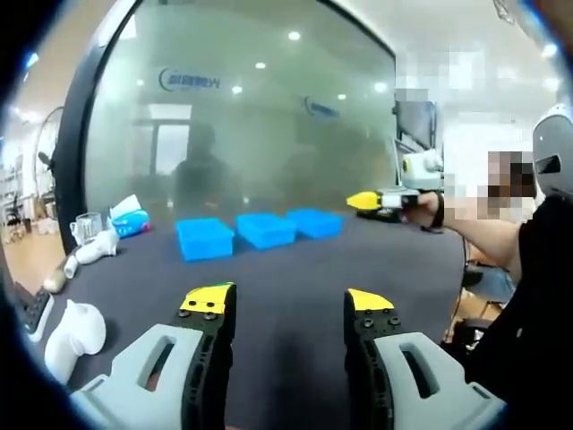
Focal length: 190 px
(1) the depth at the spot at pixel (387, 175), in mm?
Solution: 1281
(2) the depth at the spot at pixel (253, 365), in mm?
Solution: 142
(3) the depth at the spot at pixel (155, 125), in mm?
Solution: 479
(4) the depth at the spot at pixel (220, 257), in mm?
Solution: 394
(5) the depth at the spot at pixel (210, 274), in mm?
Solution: 321
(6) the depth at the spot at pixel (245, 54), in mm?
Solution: 586
